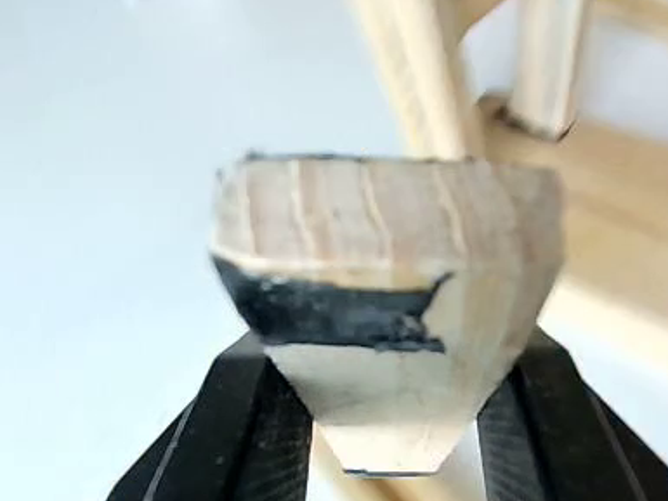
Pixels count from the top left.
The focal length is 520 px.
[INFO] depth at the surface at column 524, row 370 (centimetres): 6.8
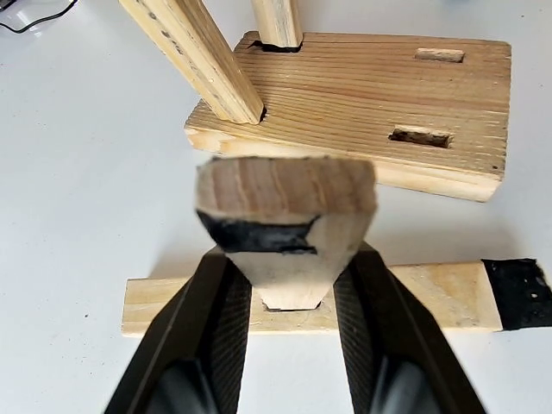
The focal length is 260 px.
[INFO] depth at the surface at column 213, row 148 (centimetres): 22.8
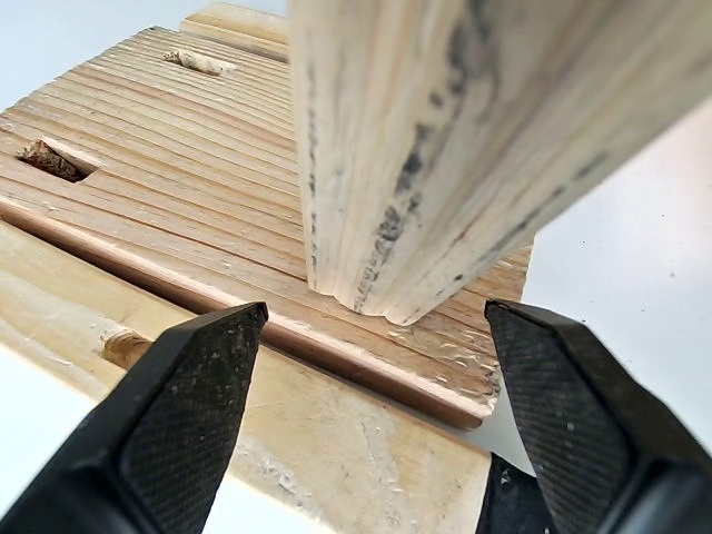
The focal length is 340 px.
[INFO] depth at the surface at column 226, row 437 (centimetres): 7.4
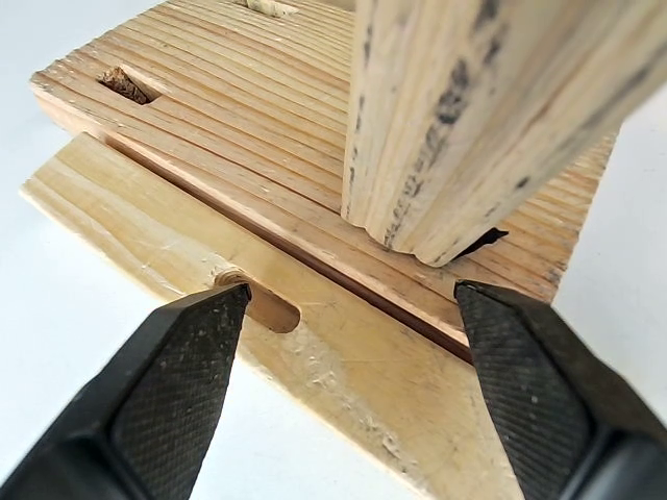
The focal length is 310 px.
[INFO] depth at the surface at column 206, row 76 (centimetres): 15.4
